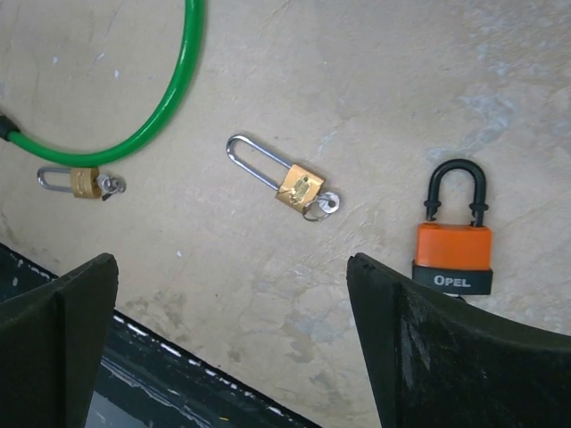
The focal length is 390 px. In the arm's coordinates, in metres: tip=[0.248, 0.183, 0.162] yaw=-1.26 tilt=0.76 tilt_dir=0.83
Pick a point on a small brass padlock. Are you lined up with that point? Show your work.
Small brass padlock: at (299, 189)
Going straight down, the gripper lands at: (323, 193)
Offset right in the image ~ -0.016 m
Offset up in the image ~ 0.004 m
Image right, in the arm's axes = (cos(yaw), sin(yaw)) = (cos(-1.26), sin(-1.26)) = (0.306, -0.952)
Image up, in the arm's axes = (-sin(yaw), cos(yaw)) = (0.952, 0.306)
Move = offset right * image right + offset up * image up = -0.016 * (0.306, -0.952) + 0.004 * (0.952, 0.306) = (-0.001, 0.016) m
Goal = tip + move = (0.248, 0.183) + (-0.001, 0.016) = (0.247, 0.199) m
Length of the move = sqrt((-0.001)**2 + 0.016**2) = 0.016 m
Lined up (within 0.02 m)? 0.016 < 0.02, so yes
